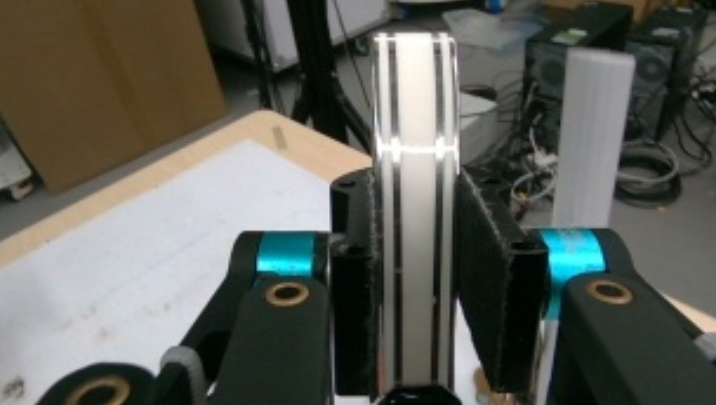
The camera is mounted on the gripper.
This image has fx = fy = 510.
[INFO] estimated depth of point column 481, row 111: 162.6 cm
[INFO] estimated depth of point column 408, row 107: 9.2 cm
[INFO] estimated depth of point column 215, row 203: 57.4 cm
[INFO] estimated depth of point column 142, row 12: 185.1 cm
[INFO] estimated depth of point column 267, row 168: 61.7 cm
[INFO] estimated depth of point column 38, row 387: 40.8 cm
